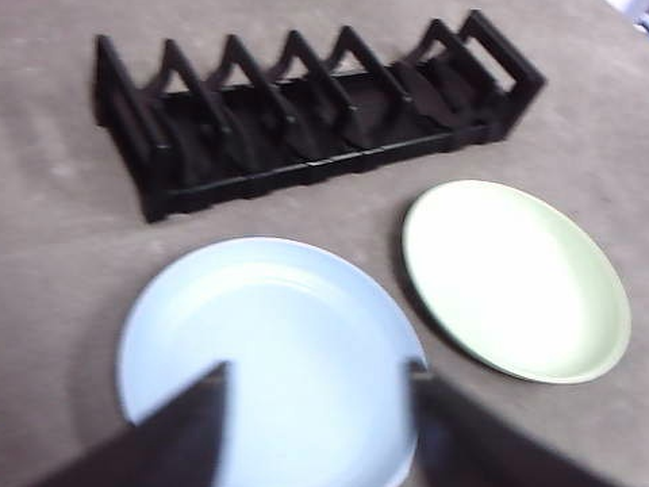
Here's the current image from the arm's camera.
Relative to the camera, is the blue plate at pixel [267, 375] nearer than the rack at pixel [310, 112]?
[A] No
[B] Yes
B

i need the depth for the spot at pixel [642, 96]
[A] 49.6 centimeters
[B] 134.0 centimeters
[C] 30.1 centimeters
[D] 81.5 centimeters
D

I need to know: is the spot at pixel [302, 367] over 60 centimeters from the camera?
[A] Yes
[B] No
B

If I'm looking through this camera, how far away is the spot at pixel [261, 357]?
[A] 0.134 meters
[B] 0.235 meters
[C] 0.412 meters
C

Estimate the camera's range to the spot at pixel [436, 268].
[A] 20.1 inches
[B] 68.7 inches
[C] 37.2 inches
A

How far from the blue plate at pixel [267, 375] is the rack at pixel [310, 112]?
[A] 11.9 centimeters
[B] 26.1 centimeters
B

